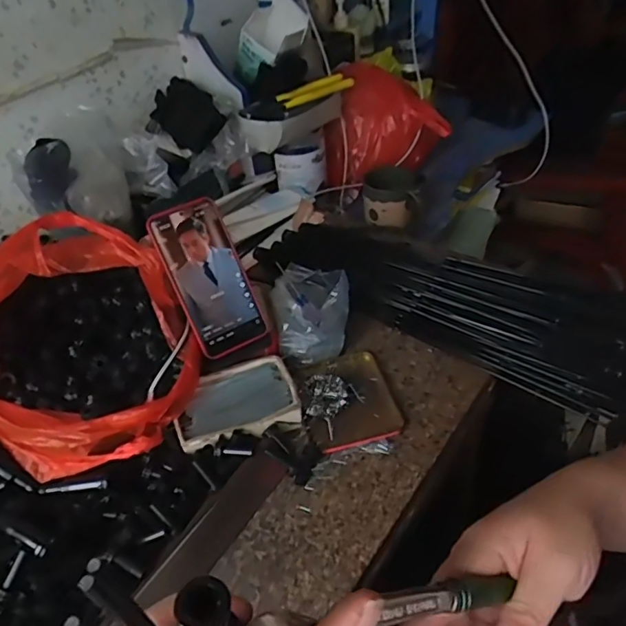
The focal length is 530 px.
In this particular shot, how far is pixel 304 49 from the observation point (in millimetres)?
940

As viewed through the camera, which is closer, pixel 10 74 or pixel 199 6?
pixel 10 74

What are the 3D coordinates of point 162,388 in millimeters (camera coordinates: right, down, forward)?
(-155, 78, 549)

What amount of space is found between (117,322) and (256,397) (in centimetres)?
19.1

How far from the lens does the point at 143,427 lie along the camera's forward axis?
1.692 ft

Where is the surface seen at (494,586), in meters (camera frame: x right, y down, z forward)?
(0.088, 0.132, 0.257)

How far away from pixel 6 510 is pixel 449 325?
1.622 feet

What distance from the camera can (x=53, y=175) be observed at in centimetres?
66.4

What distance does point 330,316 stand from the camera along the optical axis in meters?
0.637

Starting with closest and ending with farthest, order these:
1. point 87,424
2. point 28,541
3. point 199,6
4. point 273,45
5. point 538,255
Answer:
point 28,541, point 87,424, point 199,6, point 273,45, point 538,255

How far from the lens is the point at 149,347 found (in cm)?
56.3

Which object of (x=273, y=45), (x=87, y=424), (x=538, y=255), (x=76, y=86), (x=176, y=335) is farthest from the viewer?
(x=538, y=255)

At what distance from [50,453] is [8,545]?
0.080m

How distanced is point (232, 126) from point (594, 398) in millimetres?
673

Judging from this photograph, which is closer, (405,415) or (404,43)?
(405,415)

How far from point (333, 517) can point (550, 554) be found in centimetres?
26.3

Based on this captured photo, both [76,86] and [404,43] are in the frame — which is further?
[404,43]

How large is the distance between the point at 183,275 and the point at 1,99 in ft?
1.301

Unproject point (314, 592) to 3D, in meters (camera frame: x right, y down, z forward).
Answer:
(0.001, 0.235, 0.447)

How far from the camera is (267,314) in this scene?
0.629 meters

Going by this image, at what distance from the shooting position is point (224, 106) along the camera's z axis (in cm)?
85.0

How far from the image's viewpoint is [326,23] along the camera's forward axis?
3.665 feet

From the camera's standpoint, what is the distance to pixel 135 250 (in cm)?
57.5
